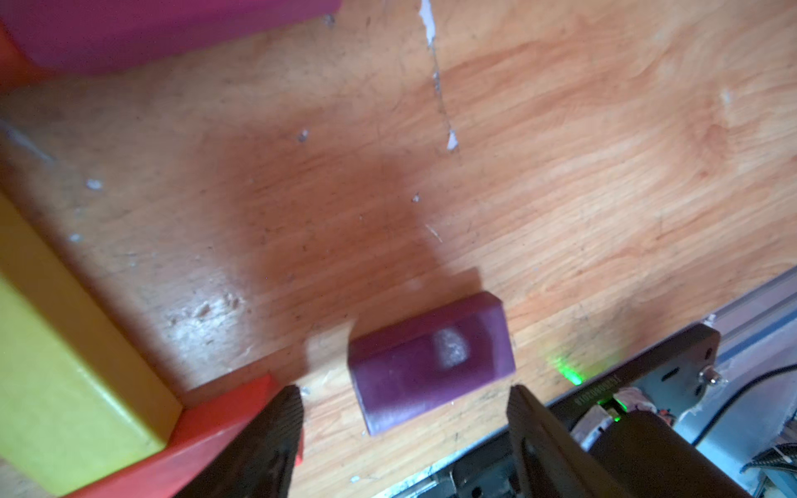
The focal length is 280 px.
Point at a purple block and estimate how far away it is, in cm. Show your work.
Position in the image: (430, 358)
Edges: (355, 390), (508, 333)
Apparent size = sqrt((508 - 355)^2 + (390 - 333)^2) = 163 px
True size ≈ 6.0 cm
Distance = focal length * true size / apparent size = 280 * 6.0 / 163 = 10.3 cm
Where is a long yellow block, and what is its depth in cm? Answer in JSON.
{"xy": [89, 412], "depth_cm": 7.2}
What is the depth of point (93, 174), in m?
0.068
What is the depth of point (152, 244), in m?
0.077
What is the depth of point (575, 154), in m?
0.110
